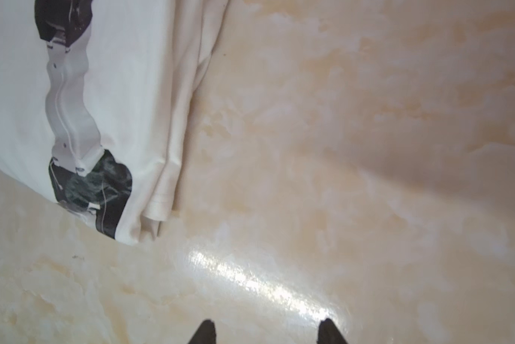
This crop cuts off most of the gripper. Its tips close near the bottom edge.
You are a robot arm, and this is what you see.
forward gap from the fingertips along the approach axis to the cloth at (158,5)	0.117 meters
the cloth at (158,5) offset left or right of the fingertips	left by 0.060 meters
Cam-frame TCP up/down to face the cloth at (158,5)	up
